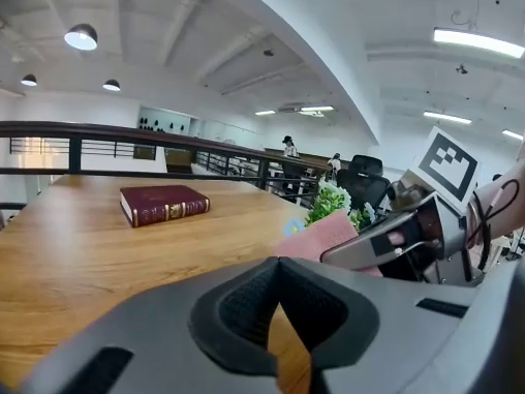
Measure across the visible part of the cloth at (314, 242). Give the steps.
Real size ≈ 3.4 cm
Endpoints: (307, 227), (321, 254)
Size in pixels = √((321 − 307)² + (254 − 227)²) = 30 px
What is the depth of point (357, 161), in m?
1.376
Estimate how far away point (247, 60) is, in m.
3.289
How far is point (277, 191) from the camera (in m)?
3.121
